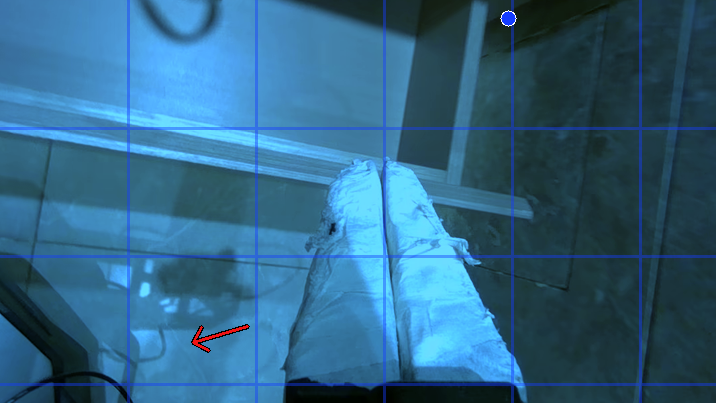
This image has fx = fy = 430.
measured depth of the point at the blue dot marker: 51.5 cm.
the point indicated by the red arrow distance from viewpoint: 67.5 cm.
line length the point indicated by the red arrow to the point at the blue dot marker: 64.0 cm.
